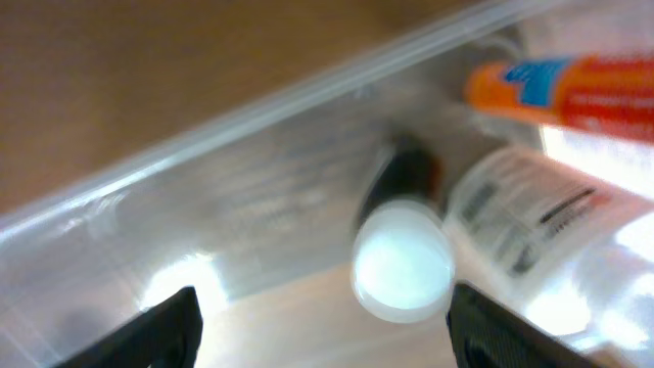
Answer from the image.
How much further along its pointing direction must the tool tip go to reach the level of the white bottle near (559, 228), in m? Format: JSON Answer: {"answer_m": 0.035}
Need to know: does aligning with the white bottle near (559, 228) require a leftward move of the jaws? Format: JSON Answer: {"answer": false}
